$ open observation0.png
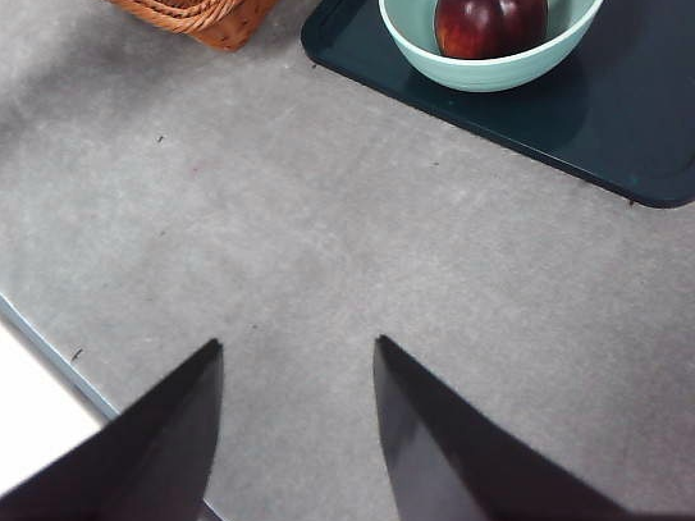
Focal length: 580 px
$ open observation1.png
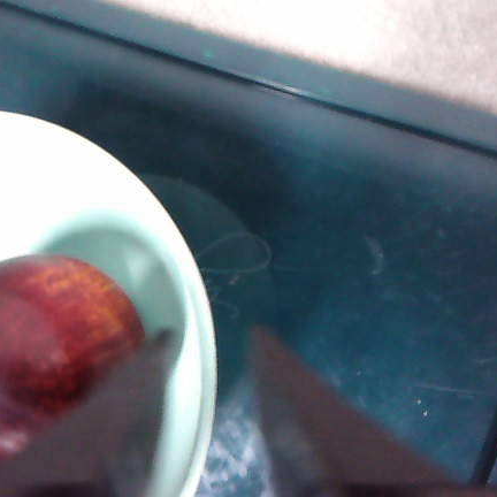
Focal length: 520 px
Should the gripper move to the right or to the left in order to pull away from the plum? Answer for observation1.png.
right
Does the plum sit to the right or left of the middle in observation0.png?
right
